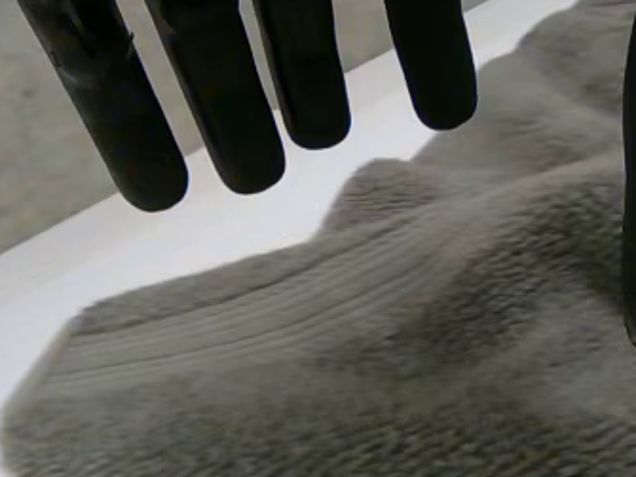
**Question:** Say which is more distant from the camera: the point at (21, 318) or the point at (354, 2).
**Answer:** The point at (354, 2).

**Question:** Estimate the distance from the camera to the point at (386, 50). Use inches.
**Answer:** ~28.2 inches.

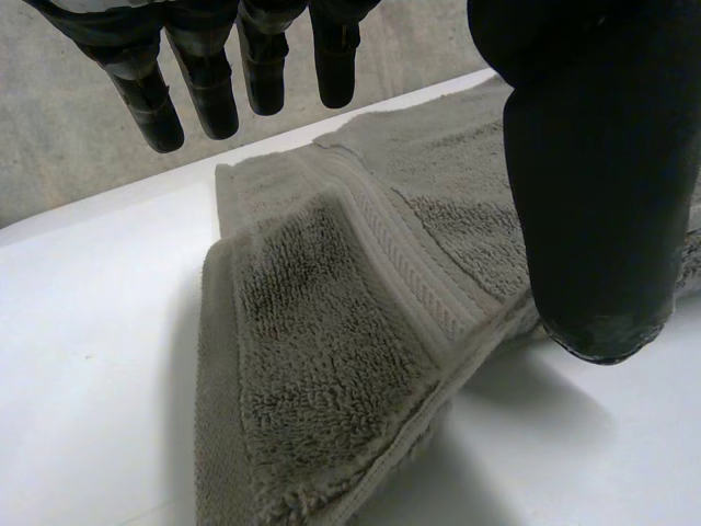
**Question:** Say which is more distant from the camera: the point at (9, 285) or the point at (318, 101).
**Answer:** The point at (318, 101).

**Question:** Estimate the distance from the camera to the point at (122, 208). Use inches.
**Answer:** ~17.8 inches.

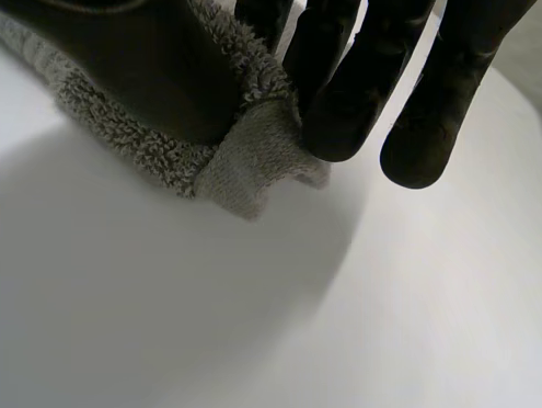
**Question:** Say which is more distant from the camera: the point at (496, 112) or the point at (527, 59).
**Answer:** The point at (527, 59).

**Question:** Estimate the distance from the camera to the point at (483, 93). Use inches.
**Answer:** ~18.6 inches.

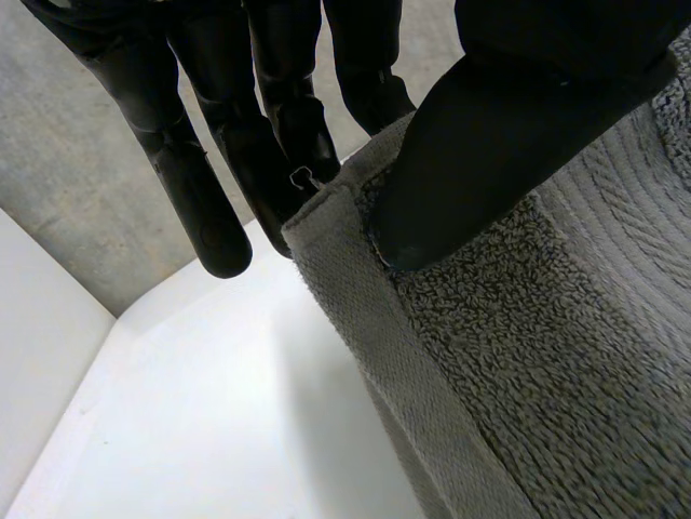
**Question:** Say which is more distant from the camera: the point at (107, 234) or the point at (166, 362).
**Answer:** The point at (107, 234).

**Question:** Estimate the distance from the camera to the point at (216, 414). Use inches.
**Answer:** ~9.3 inches.

